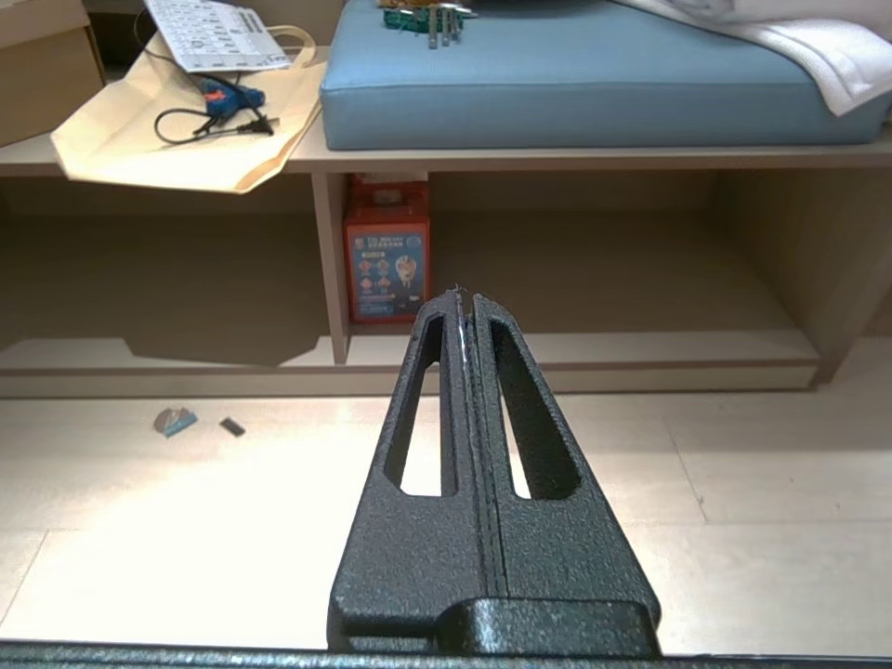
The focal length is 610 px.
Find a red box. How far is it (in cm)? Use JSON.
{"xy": [386, 224], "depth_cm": 94.2}
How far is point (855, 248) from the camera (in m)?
0.905
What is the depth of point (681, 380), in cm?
100.9
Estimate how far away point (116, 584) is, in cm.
77.6
